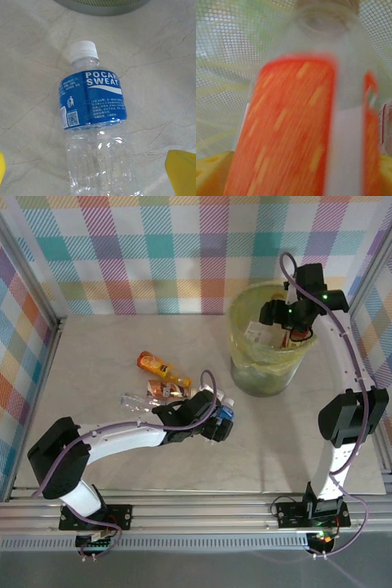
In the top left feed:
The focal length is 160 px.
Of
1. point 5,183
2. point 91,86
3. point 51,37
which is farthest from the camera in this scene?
point 51,37

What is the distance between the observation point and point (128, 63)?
8.59 inches

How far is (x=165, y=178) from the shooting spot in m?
0.188

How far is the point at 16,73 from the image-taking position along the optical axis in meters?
0.193

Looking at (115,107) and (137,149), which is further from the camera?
(137,149)

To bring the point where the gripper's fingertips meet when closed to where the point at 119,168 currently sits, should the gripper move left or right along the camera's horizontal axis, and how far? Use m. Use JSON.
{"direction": "right", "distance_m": 0.032}

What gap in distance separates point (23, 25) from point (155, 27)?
0.611ft

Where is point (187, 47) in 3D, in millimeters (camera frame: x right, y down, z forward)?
(127, -72, 238)

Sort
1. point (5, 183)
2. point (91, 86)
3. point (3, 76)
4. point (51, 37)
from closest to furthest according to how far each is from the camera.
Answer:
point (91, 86) → point (5, 183) → point (3, 76) → point (51, 37)

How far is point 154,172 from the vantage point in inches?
7.37

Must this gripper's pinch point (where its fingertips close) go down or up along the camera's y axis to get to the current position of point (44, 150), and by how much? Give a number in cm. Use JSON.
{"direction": "down", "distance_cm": 2.4}

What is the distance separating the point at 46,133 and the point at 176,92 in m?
0.172

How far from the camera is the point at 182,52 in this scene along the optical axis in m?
0.234

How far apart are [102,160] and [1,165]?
0.389 feet

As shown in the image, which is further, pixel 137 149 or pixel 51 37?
pixel 51 37

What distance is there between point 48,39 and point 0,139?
0.138 metres

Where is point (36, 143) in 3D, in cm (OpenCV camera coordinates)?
(-7.0, 5.2, 17.6)

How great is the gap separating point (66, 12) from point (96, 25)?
4.6 centimetres

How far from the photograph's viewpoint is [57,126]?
7.26 inches

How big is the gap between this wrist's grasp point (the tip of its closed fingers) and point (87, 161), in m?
0.095

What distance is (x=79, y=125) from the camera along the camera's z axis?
13.2cm

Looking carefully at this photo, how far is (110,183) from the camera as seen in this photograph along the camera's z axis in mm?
178

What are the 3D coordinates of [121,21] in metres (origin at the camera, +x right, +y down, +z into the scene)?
(0.034, -0.111, 0.234)

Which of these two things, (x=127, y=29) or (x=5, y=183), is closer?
(x=5, y=183)

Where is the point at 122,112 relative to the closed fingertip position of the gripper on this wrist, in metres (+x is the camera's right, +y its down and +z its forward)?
(0.029, -0.023, 0.052)

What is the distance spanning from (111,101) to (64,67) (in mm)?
94

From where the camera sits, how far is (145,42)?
0.754 feet
